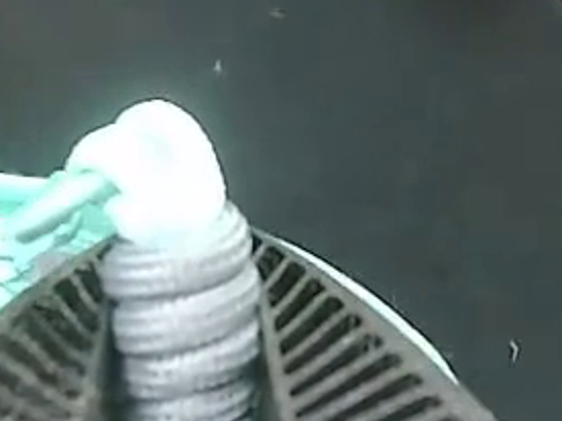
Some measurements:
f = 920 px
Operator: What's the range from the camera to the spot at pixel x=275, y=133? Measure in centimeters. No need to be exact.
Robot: 42 centimeters.
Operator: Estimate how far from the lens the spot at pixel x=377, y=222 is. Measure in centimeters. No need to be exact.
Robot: 42 centimeters.
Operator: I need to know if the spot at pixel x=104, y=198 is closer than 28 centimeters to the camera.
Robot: Yes.
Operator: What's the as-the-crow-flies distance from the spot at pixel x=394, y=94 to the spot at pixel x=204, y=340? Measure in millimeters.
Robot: 348 millimeters.
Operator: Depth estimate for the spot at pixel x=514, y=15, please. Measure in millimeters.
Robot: 486 millimeters.
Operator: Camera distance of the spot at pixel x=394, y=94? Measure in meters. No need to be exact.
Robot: 0.45 meters.
